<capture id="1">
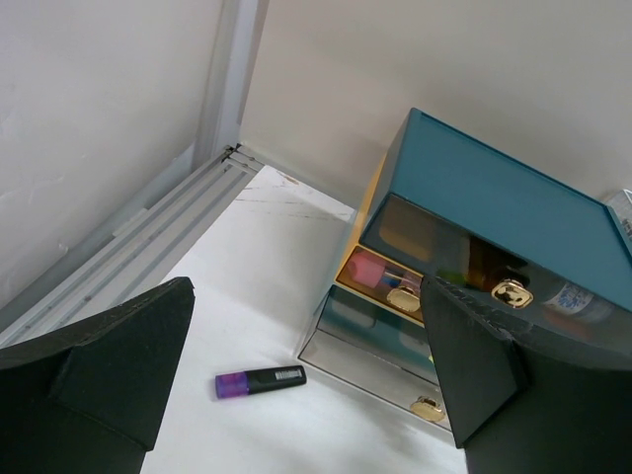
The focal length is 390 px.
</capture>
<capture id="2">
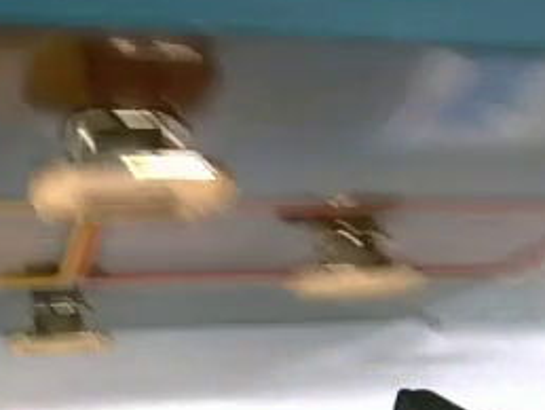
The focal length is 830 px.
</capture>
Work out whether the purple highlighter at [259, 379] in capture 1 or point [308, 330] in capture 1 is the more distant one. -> Point [308, 330] in capture 1.
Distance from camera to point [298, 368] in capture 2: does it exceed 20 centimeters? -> Yes.
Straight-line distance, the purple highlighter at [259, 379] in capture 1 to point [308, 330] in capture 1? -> 10.6 centimeters.
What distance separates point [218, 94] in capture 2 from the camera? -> 16.2 centimeters.
